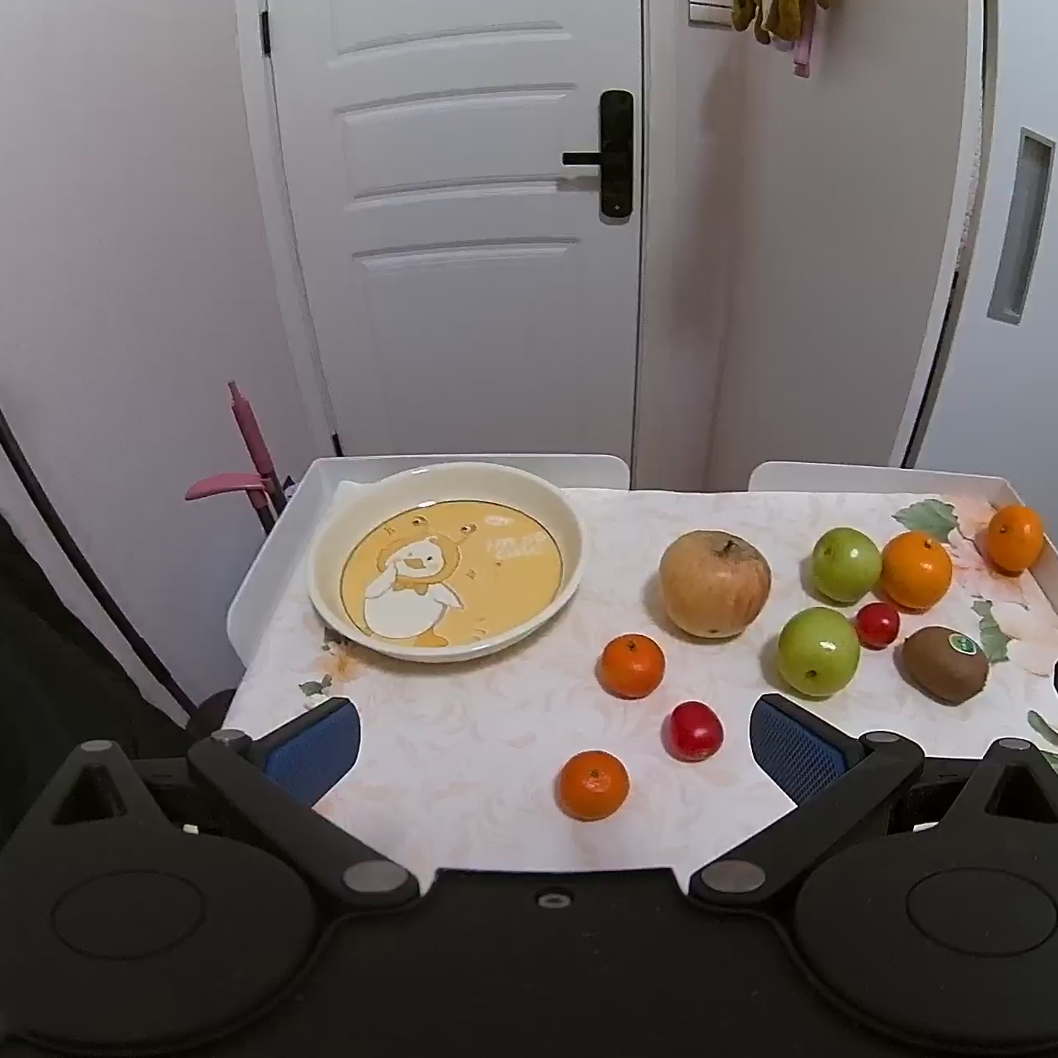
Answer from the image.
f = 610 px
Width across the large apple, please. I need it in cm. Return JSON. Answer: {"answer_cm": 7.1}
Width across the red fruit, please. I need it in cm. Return JSON. Answer: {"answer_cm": 3.5}
Let me know the depth of the kiwi. I need it in cm. Return JSON. Answer: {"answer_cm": 33.1}
Is the duck plate or is the red fruit the farther one from the camera? Return JSON. Answer: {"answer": "duck plate"}
